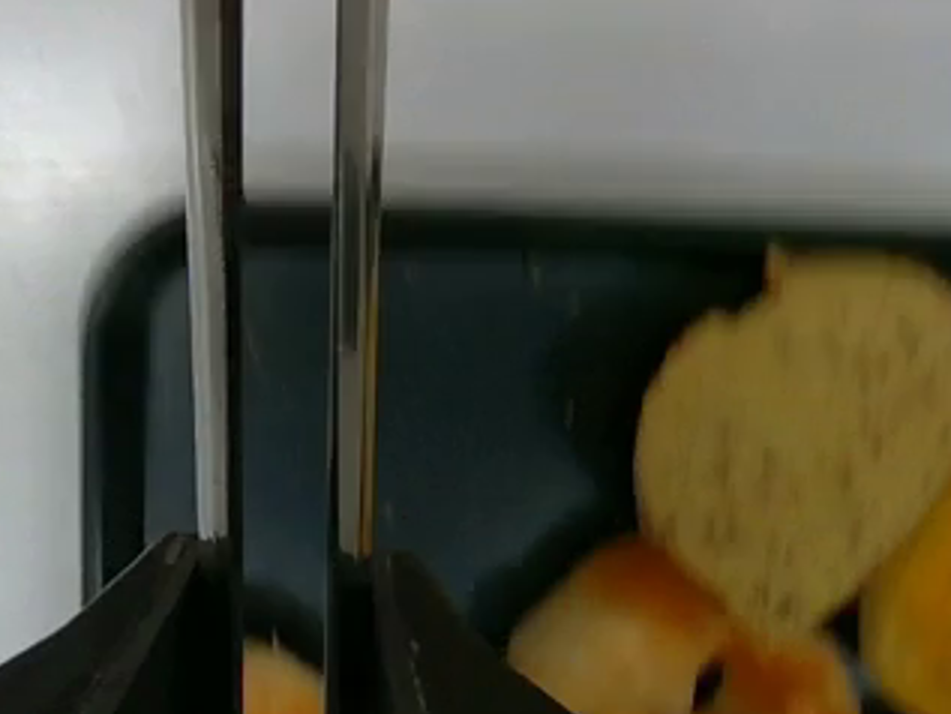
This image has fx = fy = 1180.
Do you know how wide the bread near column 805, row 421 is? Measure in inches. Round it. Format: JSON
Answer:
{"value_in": 4}
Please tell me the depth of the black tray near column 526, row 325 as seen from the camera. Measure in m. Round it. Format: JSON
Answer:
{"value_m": 0.33}
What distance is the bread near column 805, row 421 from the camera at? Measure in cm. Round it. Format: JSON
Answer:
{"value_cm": 31}
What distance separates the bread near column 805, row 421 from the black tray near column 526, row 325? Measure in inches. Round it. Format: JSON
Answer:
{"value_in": 3}
